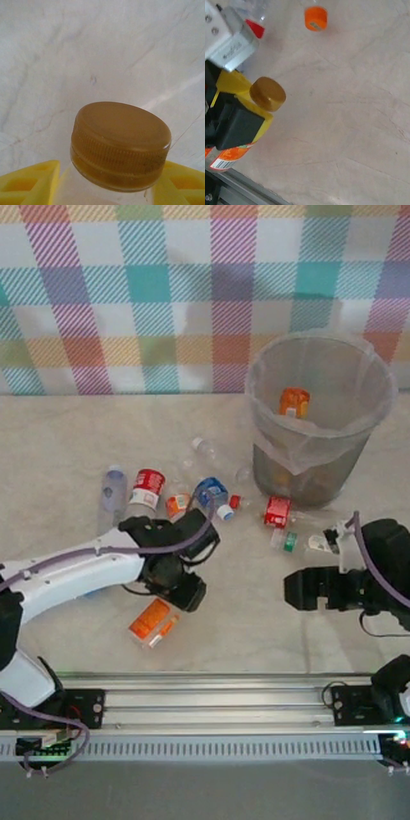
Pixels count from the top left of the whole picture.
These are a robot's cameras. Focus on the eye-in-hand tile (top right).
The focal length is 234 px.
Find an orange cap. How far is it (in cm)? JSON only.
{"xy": [316, 18], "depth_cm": 29.9}
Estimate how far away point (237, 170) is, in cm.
41.3
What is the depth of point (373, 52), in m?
0.292
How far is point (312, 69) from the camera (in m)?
0.342
